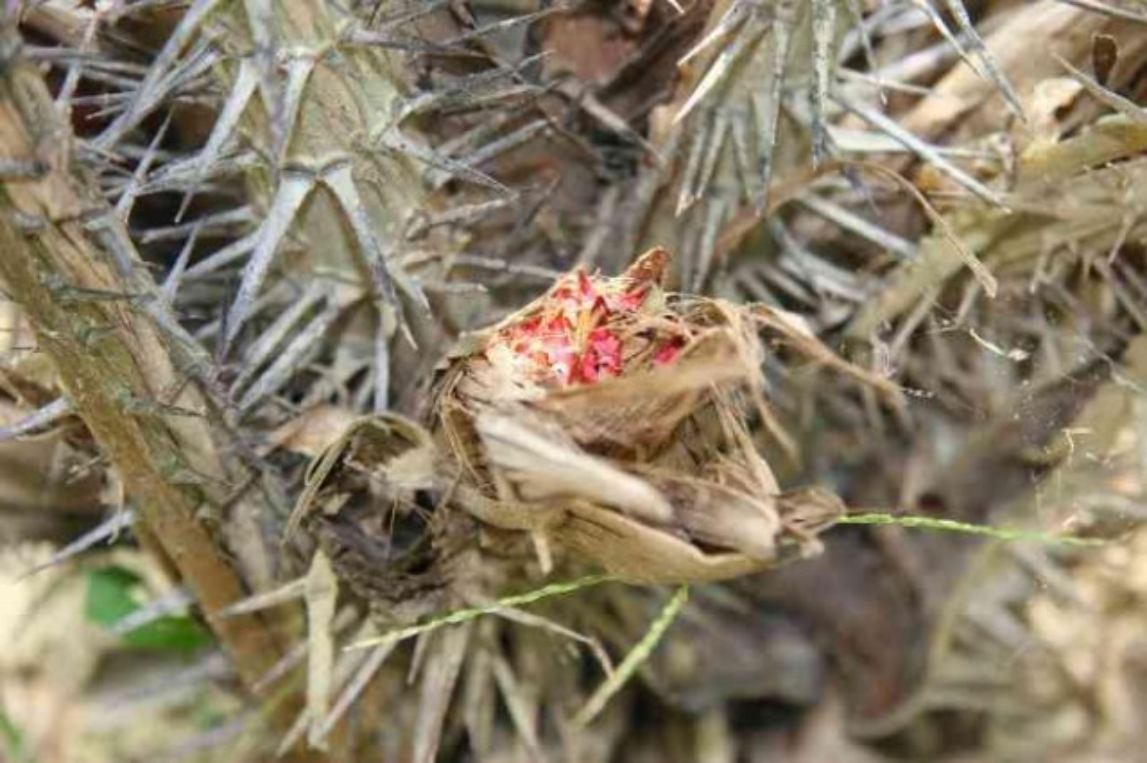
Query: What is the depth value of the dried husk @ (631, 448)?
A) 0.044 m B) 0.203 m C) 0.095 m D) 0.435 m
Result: D
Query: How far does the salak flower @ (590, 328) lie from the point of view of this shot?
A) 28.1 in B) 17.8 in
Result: B
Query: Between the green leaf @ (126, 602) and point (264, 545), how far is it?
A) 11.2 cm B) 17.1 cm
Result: A
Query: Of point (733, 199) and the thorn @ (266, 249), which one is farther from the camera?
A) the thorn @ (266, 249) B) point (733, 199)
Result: B
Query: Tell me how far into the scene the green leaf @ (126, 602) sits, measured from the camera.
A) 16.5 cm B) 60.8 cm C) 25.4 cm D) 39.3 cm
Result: B
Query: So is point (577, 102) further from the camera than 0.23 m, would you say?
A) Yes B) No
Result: A
